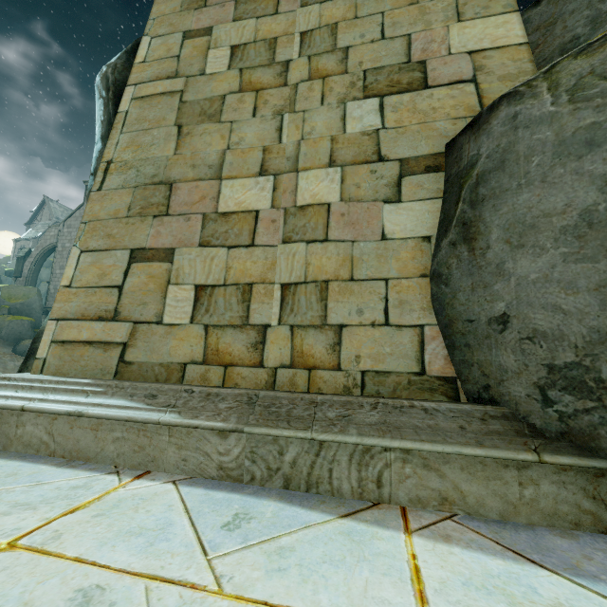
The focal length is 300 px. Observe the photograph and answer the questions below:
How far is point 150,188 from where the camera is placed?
2.87m

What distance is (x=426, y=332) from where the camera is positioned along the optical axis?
2006 millimetres

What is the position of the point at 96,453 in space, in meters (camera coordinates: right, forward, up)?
(-1.37, 2.00, -0.99)

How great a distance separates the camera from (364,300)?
2150 mm

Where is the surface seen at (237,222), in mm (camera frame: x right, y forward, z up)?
(-555, 2555, 683)

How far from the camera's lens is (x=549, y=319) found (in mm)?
1585

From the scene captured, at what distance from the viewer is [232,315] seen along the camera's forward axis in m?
2.35

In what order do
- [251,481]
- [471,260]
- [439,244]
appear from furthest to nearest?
[439,244], [471,260], [251,481]

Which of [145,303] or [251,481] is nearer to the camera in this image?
[251,481]

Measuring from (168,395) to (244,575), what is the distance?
132 cm

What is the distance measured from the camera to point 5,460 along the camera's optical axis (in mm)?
1987

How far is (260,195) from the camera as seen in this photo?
257 cm

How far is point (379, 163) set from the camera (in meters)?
2.40

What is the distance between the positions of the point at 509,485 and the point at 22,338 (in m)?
37.8

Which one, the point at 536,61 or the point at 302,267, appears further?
the point at 536,61

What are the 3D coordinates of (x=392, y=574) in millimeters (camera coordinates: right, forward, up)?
(313, 1070, -955)

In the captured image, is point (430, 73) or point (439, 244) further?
point (430, 73)

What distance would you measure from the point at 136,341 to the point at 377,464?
203 centimetres

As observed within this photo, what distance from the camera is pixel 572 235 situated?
154 centimetres

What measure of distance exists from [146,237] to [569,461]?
324 centimetres

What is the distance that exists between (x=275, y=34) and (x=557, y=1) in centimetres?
264

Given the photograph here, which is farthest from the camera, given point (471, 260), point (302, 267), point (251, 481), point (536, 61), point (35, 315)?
point (35, 315)

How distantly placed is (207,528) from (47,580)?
529 millimetres
